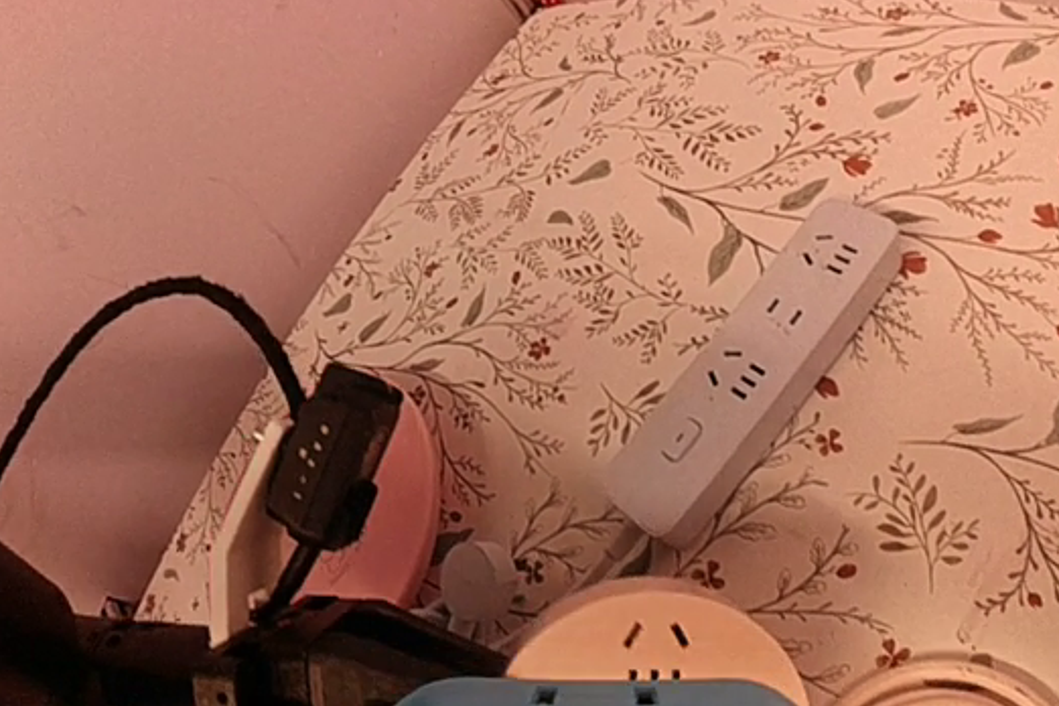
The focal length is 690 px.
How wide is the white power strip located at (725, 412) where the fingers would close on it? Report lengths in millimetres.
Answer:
47 mm
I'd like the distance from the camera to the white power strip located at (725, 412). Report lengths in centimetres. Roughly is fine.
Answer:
28 cm
